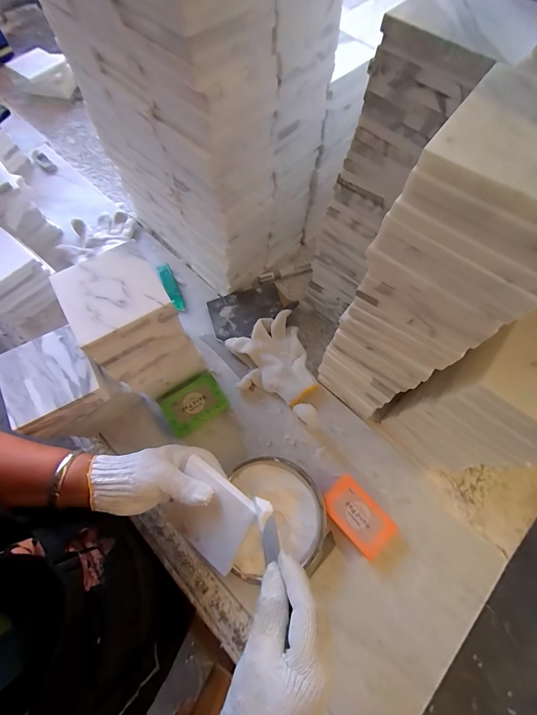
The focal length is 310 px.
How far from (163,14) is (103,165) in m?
0.611

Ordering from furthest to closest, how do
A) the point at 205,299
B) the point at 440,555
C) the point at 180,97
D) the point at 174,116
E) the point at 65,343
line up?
the point at 205,299 → the point at 440,555 → the point at 65,343 → the point at 174,116 → the point at 180,97

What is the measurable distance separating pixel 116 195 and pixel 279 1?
55.1 cm

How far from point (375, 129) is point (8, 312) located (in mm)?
620

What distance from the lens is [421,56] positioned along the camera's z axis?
230 millimetres

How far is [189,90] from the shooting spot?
29.2cm

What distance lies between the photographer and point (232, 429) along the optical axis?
19.60 inches

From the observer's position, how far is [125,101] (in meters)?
0.393

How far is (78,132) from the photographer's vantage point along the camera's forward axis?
786 mm

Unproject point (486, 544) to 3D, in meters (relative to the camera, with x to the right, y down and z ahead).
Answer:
(0.314, 0.269, 0.448)

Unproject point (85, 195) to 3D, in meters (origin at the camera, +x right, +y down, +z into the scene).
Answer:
(-0.402, -0.356, 0.685)

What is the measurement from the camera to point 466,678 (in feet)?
3.697

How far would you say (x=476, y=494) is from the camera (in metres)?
0.473

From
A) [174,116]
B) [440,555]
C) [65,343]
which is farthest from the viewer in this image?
[440,555]

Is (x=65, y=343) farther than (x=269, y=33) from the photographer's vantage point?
Yes

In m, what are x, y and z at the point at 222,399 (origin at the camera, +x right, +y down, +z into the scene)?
(-0.072, 0.066, 0.492)

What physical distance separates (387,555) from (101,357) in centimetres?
45.9

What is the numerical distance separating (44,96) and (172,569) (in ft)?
3.768

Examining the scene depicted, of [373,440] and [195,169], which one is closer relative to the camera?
[195,169]

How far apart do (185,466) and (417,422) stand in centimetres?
29.5

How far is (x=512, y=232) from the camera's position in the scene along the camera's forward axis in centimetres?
15.9

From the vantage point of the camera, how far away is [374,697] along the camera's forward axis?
38.6 cm

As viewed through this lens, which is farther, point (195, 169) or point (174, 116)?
point (195, 169)
